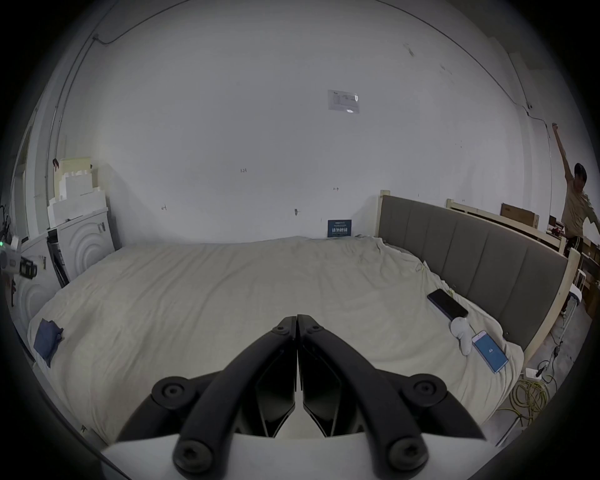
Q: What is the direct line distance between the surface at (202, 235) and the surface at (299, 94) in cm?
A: 117.8 cm.
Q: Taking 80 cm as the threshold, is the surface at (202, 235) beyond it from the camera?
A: Yes.
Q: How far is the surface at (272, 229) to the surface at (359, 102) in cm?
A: 111.0 cm.
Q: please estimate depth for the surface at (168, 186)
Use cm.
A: 100.6 cm.
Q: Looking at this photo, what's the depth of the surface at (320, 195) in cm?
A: 115.6 cm.
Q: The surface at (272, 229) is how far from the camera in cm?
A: 119.4 cm.
